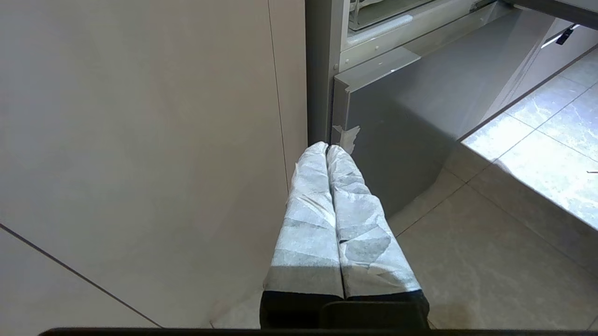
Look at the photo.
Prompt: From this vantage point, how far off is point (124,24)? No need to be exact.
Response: Depth: 14 inches.

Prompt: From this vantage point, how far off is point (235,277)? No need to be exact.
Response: Depth: 38 inches.

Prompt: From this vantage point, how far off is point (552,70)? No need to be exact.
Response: Depth: 66 inches.

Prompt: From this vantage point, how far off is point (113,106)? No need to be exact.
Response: Depth: 16 inches.

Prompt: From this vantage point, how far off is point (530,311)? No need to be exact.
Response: Depth: 43 inches.

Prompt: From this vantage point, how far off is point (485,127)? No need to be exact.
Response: Depth: 62 inches.

